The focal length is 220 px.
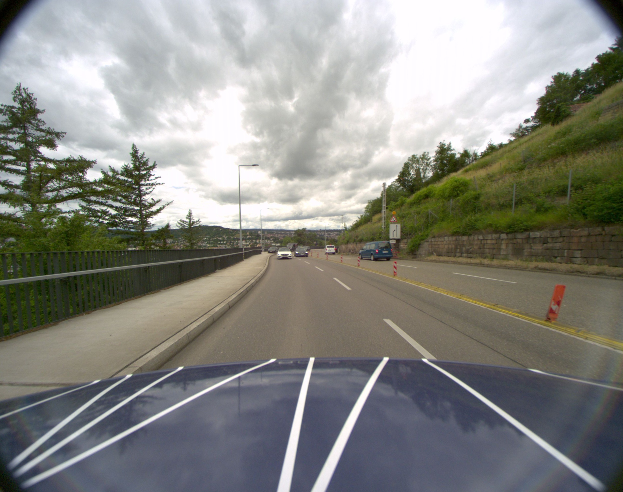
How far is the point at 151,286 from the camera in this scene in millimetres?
6692

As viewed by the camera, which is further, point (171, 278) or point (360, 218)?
point (360, 218)

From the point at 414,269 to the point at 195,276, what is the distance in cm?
1238

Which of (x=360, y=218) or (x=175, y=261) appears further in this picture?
(x=360, y=218)

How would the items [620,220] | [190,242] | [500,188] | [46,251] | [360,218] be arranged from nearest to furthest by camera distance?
[46,251], [620,220], [500,188], [190,242], [360,218]

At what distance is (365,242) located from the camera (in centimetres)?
3013

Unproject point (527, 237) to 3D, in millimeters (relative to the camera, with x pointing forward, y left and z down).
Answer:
(10700, -10487, -550)

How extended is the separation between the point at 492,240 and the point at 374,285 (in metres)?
8.75

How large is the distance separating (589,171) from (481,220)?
4704 mm

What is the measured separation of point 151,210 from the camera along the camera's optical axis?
1843cm

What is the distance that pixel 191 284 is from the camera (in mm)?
8899

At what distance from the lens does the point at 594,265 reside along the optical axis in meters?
8.37

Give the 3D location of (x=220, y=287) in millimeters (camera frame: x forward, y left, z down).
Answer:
(8393, 3532, 1483)

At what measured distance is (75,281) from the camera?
4243 mm

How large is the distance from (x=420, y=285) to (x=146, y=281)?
9.63m

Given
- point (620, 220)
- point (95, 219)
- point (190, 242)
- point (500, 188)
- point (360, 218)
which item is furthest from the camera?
point (360, 218)

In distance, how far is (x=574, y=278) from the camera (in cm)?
840

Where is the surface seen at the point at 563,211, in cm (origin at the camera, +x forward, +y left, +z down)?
(1000, -1147, -170)

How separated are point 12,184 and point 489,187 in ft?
96.8

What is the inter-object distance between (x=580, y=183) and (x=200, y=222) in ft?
94.1

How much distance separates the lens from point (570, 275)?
8.64 meters

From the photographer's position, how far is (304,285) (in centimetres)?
928

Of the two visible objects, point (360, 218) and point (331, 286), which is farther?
point (360, 218)
